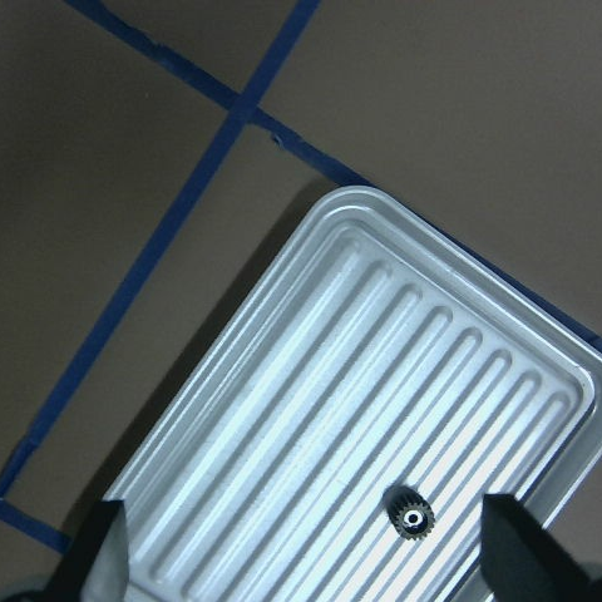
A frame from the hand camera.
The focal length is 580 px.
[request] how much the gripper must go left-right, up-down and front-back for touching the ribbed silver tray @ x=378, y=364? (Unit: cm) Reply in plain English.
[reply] To bring the fingertips to the ribbed silver tray, the gripper must move 5.0 centimetres right, 1.3 centimetres up and 14.0 centimetres forward.
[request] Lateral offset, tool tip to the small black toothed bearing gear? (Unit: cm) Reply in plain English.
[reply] The left/right gap between the gripper fingers and the small black toothed bearing gear measures 6.8 centimetres right.
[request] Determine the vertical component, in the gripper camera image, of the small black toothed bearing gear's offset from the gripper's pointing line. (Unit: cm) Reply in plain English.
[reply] Relative to where the jaws point in the wrist view, the small black toothed bearing gear is 6.7 centimetres down.
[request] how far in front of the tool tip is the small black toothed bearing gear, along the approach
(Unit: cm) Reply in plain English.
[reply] Depth-wise, along the approach, the small black toothed bearing gear lies in front of the fingers by 13.6 centimetres.
